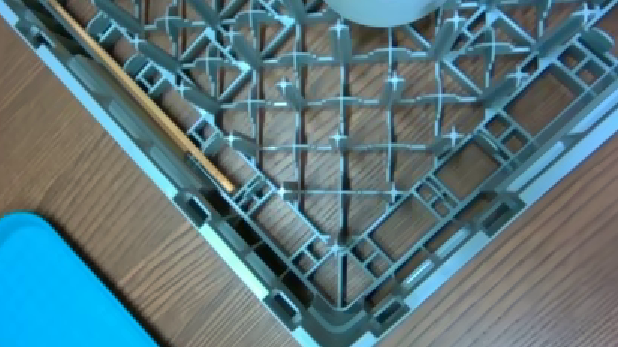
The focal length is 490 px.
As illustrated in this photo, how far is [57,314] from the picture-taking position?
44.8cm

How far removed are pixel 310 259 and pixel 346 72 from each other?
0.160 meters

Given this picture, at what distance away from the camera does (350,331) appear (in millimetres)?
338

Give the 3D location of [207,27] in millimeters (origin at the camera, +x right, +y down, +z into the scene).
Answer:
(-90, -128, 423)

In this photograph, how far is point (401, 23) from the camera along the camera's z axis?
372mm

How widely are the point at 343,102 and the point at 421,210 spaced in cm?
10.8

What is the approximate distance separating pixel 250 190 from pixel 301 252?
68 mm

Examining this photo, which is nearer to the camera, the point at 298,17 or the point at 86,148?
the point at 298,17

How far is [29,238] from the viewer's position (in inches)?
17.80

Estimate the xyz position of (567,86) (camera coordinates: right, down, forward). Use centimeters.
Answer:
(19.4, -6.6, 40.1)

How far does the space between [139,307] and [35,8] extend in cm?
29.9

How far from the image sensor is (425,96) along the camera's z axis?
408mm

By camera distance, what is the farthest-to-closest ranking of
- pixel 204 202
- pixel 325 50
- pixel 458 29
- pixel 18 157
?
pixel 18 157, pixel 325 50, pixel 458 29, pixel 204 202

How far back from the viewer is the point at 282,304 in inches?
14.47

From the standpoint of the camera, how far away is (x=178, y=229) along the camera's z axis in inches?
17.28

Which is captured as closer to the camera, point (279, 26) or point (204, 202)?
point (204, 202)

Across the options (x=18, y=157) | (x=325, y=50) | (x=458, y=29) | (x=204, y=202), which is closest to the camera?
(x=204, y=202)

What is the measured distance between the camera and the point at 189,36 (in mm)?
433

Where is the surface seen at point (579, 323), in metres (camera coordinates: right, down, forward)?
(0.208, 0.118, 0.402)

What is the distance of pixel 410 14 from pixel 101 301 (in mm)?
369

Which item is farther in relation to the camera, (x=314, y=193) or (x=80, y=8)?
(x=80, y=8)

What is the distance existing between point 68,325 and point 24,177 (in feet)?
0.513

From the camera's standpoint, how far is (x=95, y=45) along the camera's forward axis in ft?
1.422
